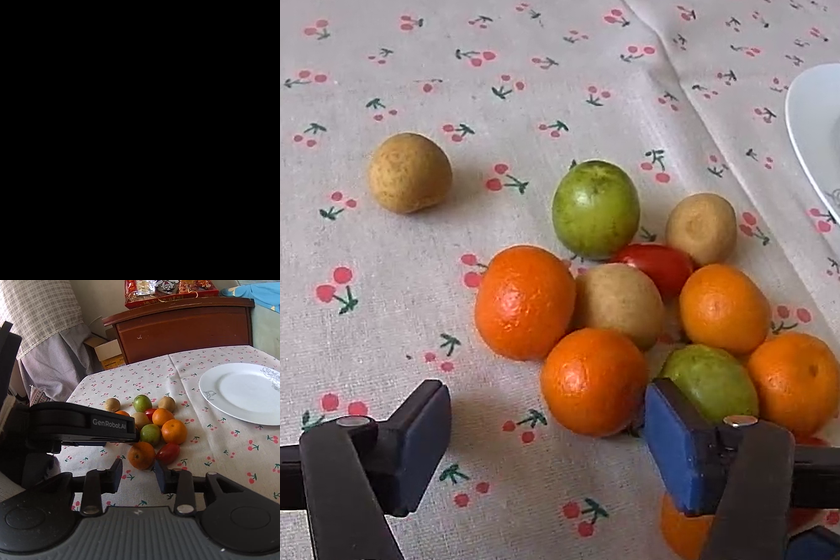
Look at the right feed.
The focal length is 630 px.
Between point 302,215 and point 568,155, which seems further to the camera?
point 568,155

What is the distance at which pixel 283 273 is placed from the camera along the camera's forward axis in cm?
18.3

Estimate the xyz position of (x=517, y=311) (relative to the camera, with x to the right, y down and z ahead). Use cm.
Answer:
(-1.1, 0.8, 16.7)

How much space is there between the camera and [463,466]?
0.160m

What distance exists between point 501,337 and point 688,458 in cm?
7.8

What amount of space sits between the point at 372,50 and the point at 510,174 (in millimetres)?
96

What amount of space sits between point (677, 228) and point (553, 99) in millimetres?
90

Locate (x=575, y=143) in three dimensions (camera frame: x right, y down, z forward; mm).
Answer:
(6, -55, 249)

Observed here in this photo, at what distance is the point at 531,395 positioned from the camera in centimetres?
17.8

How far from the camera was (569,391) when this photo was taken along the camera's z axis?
6.26 inches

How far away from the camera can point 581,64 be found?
0.281 m

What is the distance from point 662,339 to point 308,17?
22.2 cm

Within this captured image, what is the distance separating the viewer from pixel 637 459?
0.171m

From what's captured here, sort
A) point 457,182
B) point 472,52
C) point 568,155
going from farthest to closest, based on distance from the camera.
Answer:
point 472,52 > point 568,155 > point 457,182

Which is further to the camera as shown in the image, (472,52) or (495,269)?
(472,52)

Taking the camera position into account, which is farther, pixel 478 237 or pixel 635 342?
pixel 478 237

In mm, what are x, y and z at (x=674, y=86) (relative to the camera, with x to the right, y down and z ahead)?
(54, -90, 281)

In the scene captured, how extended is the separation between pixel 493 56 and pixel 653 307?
15.5cm

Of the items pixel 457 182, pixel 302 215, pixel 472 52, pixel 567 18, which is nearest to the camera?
pixel 302 215

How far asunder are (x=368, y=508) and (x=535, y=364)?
110 millimetres

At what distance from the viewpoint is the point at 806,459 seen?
94mm

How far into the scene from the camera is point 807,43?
35.5 centimetres

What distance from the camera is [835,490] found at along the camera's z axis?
0.090m
